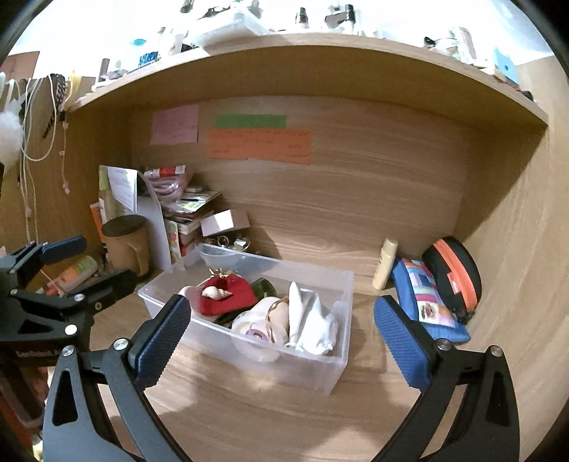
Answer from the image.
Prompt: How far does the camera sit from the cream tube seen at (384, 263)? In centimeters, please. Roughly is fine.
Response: 37 cm

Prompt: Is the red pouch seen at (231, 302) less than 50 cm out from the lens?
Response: yep

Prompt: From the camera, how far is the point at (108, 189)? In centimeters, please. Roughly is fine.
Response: 34 cm

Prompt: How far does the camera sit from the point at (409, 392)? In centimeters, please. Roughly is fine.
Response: 19 cm

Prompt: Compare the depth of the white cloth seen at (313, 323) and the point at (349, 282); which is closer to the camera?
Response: the white cloth seen at (313, 323)

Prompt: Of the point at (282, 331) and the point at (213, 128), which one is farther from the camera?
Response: the point at (213, 128)

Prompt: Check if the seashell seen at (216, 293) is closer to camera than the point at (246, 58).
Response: nope

